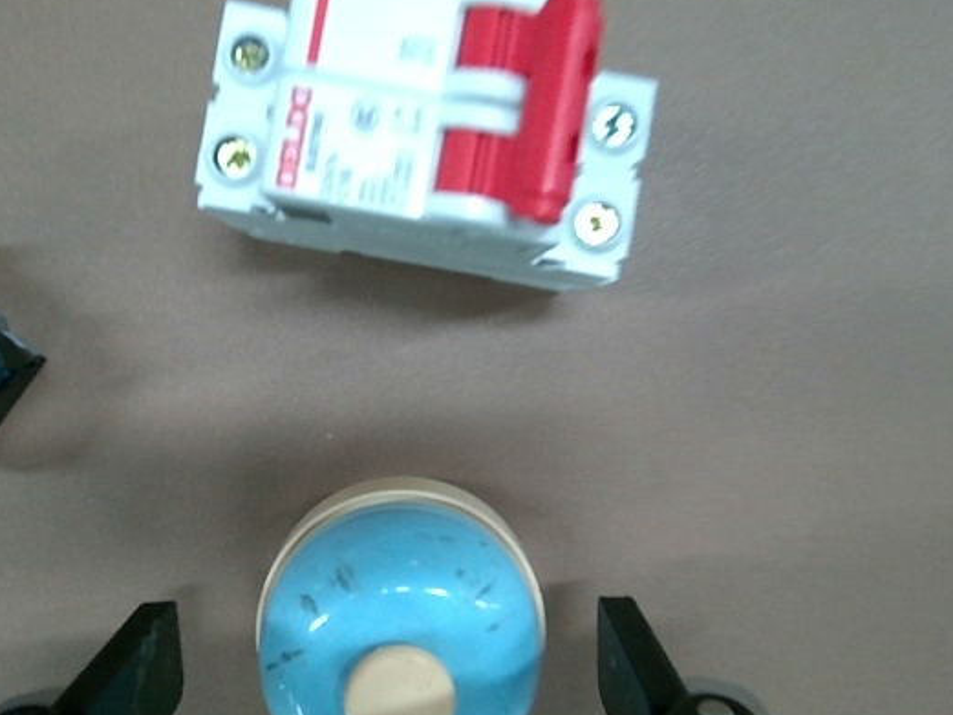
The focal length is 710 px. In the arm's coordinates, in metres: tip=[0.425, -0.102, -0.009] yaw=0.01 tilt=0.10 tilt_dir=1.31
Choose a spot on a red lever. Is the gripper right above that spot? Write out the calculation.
Red lever: pixel (556, 112)
Spot straight below the gripper: (389, 613)
Offset right in the image ≈ 0.026 m
Offset up in the image ≈ 0.093 m
Image right, in the arm's axes = (cos(yaw), sin(yaw)) = (cos(0.01), sin(0.01)) = (1.000, 0.010)
Image up, in the arm's axes = (-sin(yaw), cos(yaw)) = (-0.010, 1.000)
Move = offset right · image right + offset up · image up = 0.026 · (1.000, 0.010) + 0.093 · (-0.010, 1.000) = (0.025, 0.093) m
Goal = tip + move = (0.425, -0.102) + (0.025, 0.093) = (0.450, -0.009) m
Distance to move = √(0.025² + 0.093²) = 0.096 m
Lined up (within 0.02 m)? 0.096 ≥ 0.02, so no
